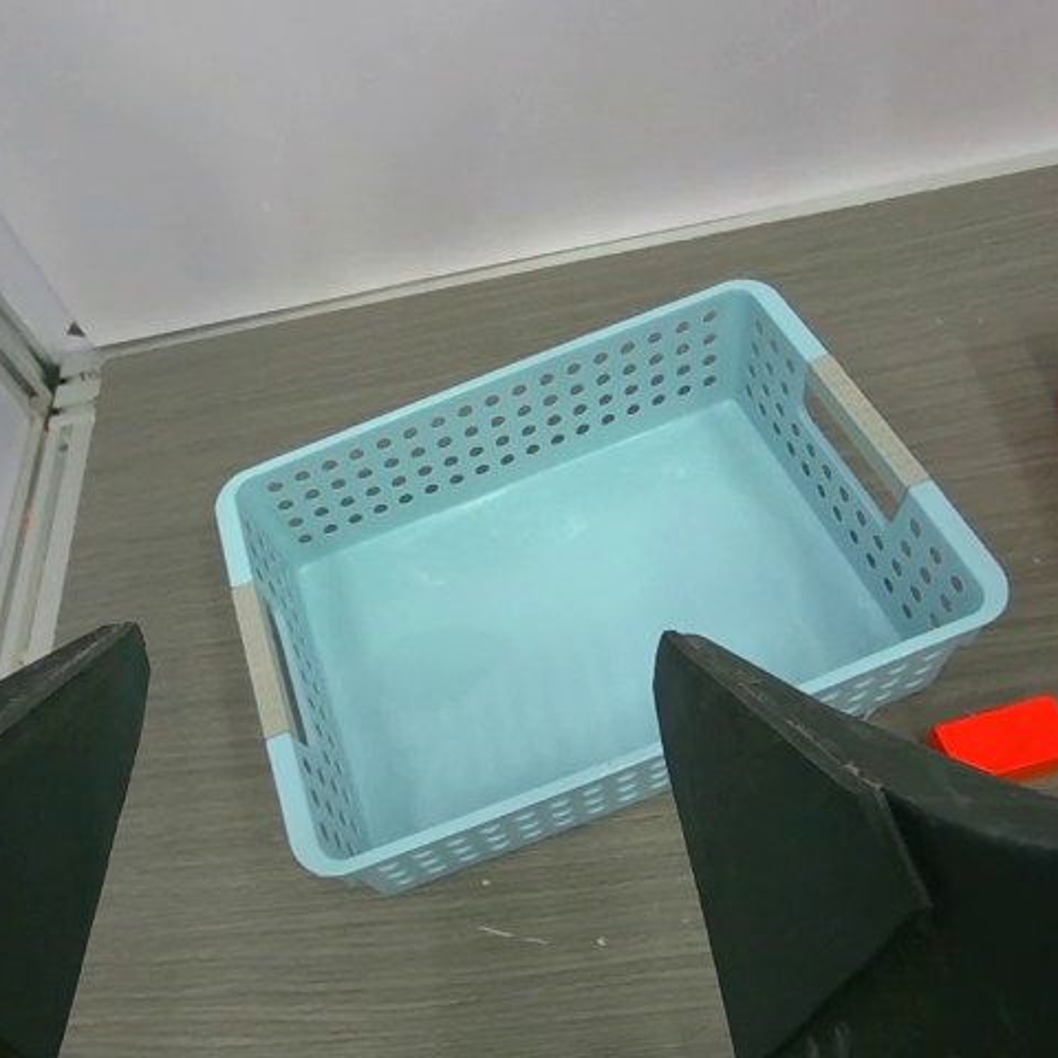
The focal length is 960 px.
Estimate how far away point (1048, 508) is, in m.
0.462
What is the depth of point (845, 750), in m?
0.092
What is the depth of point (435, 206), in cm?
61.8
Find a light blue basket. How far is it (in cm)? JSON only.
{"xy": [611, 497], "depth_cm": 51.8}
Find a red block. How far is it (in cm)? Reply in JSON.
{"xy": [1021, 739], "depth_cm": 38.4}
